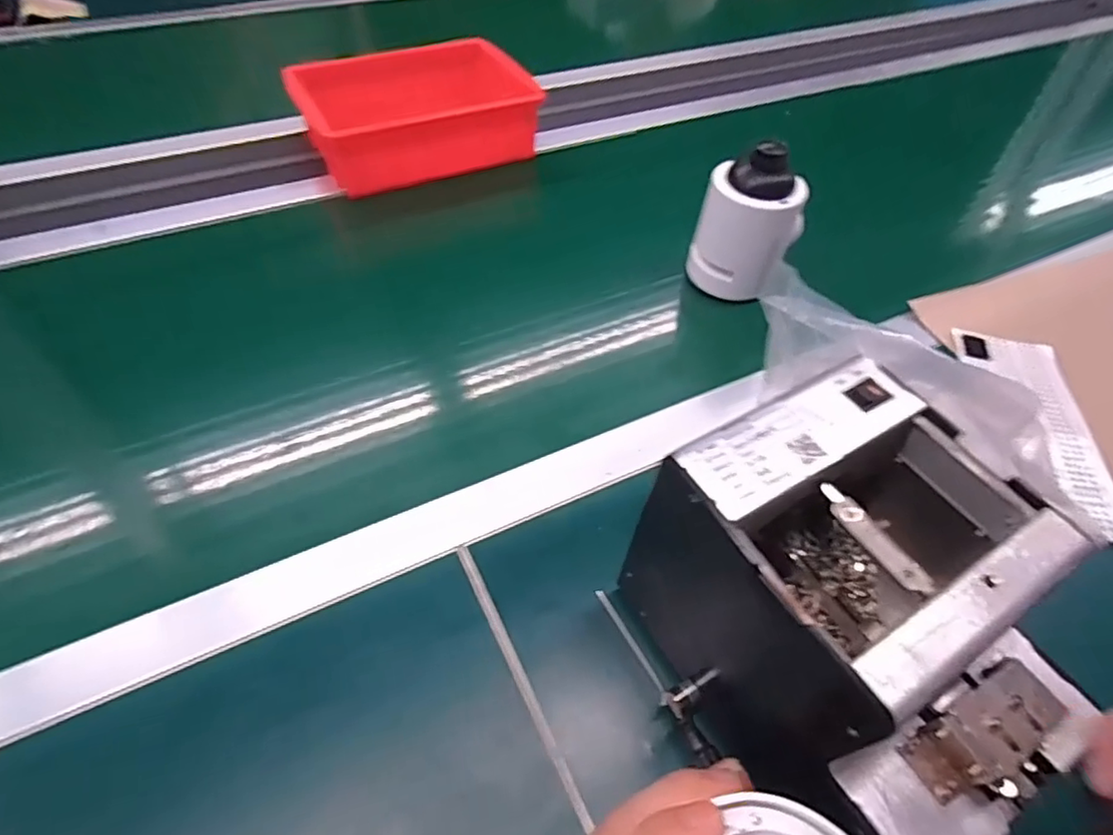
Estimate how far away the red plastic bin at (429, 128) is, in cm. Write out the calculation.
Edge pixels: (307, 134), (544, 94)
Real size: about 26.9 cm
Size in pixels = sqrt((544 - 307)^2 + (134 - 94)^2) = 240 px
Focal length: about 610 px
Depth = focal length * real size / size in pixels = 610 * 26.9 / 240 = 68.4 cm
